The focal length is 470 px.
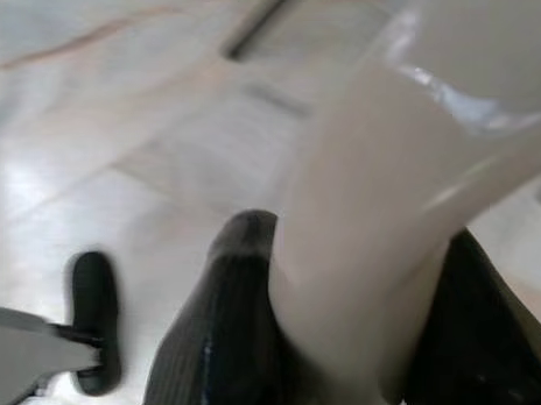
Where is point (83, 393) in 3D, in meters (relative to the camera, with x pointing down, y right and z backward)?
(0.249, -0.244, -0.611)

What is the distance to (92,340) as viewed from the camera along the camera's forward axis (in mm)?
582

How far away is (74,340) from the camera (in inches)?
20.57

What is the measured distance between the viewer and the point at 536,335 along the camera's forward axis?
0.200 feet

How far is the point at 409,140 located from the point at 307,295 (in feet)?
0.097

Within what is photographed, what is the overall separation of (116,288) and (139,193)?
0.450 feet

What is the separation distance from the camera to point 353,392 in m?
0.065

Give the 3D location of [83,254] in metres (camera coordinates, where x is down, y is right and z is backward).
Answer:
(0.073, -0.263, -0.660)

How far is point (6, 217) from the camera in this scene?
0.692 m

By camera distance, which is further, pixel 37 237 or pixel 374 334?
pixel 37 237

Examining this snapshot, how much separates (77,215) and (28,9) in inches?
15.18

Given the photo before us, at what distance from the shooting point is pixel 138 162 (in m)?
0.685

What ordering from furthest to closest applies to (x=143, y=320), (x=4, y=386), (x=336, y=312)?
(x=143, y=320) → (x=4, y=386) → (x=336, y=312)

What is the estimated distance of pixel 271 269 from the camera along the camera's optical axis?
65 millimetres

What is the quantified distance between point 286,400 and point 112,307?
0.634m

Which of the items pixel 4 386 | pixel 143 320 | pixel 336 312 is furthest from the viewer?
pixel 143 320

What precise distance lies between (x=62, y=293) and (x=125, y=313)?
0.322 ft

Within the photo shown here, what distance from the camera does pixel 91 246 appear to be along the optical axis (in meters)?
0.676

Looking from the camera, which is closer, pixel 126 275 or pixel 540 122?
pixel 540 122

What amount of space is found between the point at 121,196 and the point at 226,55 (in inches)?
10.35

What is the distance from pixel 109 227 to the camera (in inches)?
26.65

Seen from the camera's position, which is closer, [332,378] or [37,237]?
[332,378]

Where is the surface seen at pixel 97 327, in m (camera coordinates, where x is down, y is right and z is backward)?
(0.163, -0.226, -0.613)
